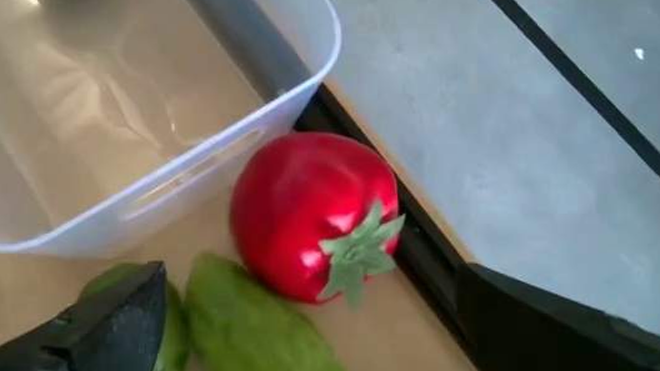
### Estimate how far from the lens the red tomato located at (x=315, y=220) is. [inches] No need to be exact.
6in or so.

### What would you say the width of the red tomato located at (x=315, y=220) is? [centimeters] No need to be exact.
Close to 7cm.

